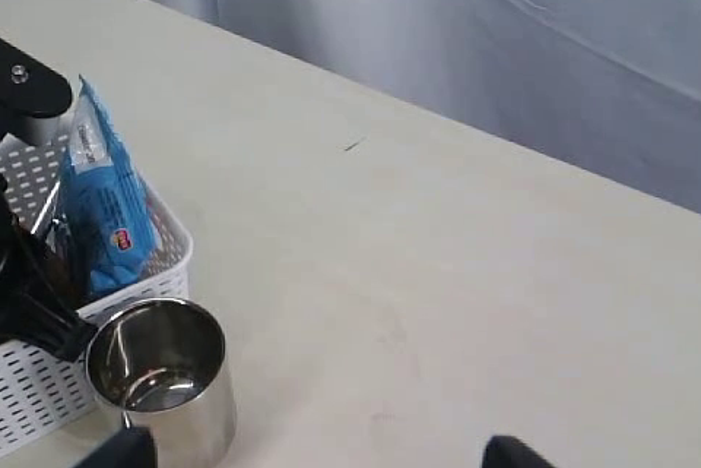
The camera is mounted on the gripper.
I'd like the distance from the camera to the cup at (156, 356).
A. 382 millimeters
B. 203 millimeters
A
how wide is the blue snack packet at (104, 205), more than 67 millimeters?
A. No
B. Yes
A
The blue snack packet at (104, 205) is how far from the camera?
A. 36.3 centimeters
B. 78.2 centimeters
A
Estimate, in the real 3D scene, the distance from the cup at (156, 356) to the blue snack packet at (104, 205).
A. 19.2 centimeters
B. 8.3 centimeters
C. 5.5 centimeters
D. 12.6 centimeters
B
